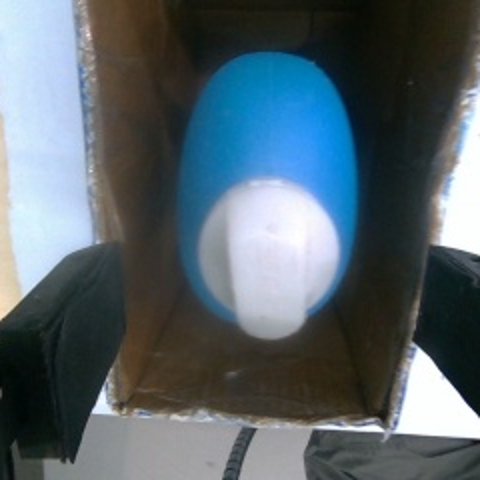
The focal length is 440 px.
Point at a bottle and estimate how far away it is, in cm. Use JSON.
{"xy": [269, 189], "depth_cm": 9.8}
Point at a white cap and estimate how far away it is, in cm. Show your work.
Location: (269, 251)
Edges: (217, 202), (317, 302)
Span in pixels = √((317 - 217)² + (302 - 202)²) = 141 px
Physical span ≈ 3.2 cm
Distance from the camera = focal length · physical span / span in pixels = 440 · 3.2 / 141 = 10.0 cm
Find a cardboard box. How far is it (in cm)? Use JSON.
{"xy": [395, 49], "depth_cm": 16.1}
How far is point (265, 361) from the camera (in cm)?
17.8
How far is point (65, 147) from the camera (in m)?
0.293
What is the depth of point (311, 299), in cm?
9.7
